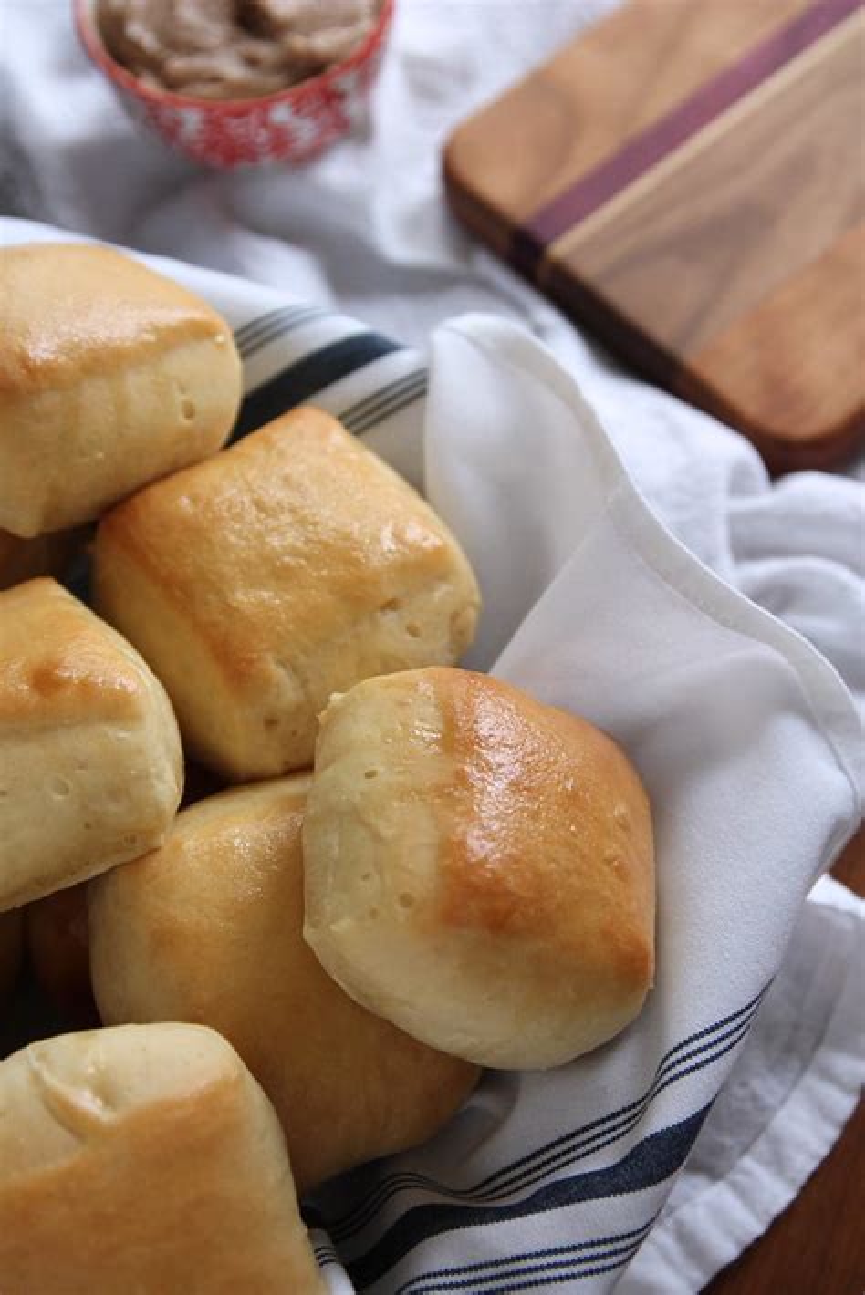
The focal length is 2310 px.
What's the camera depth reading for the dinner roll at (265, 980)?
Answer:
Seen from the camera, the dinner roll at (265, 980) lies at a depth of 0.394 m.
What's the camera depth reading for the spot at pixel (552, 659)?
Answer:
Seen from the camera, the spot at pixel (552, 659) lies at a depth of 0.434 m.
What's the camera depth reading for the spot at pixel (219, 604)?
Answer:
Seen from the camera, the spot at pixel (219, 604) lies at a depth of 0.417 m.
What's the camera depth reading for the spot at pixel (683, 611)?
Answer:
Seen from the camera, the spot at pixel (683, 611) lies at a depth of 0.426 m.
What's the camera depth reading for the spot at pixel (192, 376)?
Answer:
Seen from the camera, the spot at pixel (192, 376) lies at a depth of 0.433 m.
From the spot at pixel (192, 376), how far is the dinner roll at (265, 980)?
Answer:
As the crow flies, the spot at pixel (192, 376) to the dinner roll at (265, 980) is 0.116 m.
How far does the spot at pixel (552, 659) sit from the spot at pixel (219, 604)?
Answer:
The distance of the spot at pixel (219, 604) from the spot at pixel (552, 659) is about 0.064 m.
